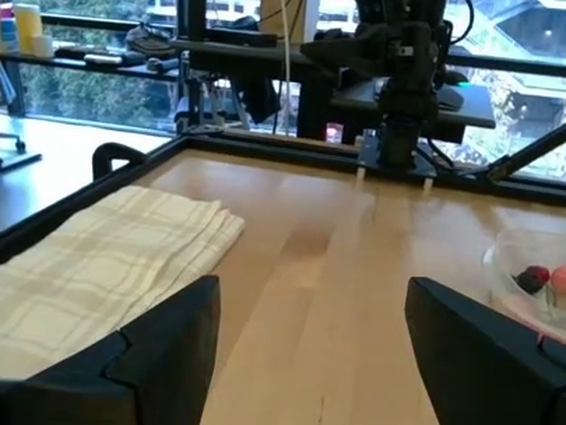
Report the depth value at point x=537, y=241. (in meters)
0.48 meters
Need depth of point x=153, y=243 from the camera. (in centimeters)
41 centimeters
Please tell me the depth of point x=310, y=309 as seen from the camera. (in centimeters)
38 centimeters
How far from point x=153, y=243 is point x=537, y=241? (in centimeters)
39 centimeters
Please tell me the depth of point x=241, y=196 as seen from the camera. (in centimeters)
60 centimeters
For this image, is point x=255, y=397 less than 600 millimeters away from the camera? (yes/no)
yes
